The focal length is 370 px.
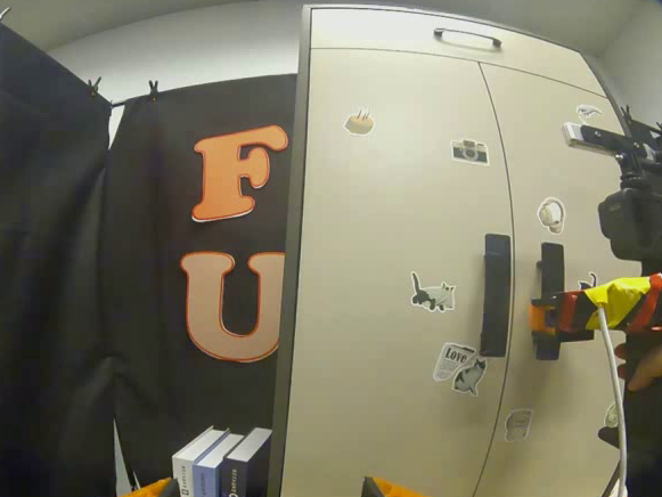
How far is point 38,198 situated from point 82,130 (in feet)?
1.042

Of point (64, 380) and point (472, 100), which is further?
point (64, 380)

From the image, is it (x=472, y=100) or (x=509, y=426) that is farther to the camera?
(x=472, y=100)

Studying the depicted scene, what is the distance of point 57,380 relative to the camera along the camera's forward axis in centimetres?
66.9

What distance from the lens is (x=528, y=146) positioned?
441mm

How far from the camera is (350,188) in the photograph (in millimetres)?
431

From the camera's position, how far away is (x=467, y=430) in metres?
0.372

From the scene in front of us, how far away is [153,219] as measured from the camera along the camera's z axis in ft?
3.137

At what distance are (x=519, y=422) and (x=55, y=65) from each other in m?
1.360

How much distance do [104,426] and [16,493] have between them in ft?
1.235

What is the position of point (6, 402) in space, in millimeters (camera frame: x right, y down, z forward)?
(-708, 353, 489)

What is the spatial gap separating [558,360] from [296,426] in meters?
0.345

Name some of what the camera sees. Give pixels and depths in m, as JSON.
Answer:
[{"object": "cabinet", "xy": [397, 316], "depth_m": 0.401}]

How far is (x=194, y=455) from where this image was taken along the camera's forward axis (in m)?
0.419

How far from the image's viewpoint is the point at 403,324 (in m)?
0.399

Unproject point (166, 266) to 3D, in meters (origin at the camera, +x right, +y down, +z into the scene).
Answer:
(-0.448, 0.045, 0.929)

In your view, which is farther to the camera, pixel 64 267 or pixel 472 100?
pixel 64 267

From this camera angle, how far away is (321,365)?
1.288 feet
